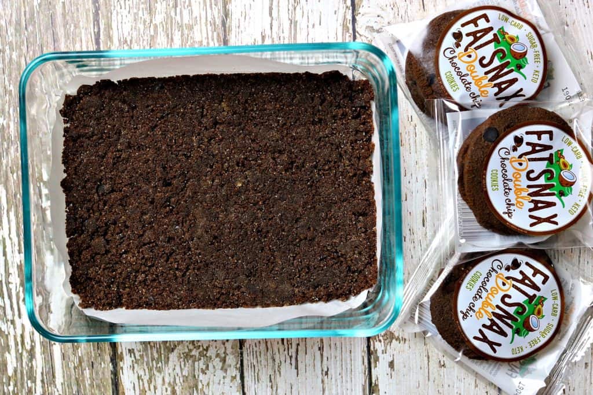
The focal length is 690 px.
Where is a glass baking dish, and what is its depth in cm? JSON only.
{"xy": [40, 223], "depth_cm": 38.5}
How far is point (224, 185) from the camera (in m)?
0.381
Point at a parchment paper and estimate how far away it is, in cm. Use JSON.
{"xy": [196, 313], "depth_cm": 38.5}
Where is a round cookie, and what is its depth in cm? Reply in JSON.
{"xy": [476, 59], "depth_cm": 39.2}
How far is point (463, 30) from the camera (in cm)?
39.4
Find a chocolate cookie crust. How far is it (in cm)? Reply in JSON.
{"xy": [219, 190], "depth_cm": 38.1}
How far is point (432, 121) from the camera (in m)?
0.401
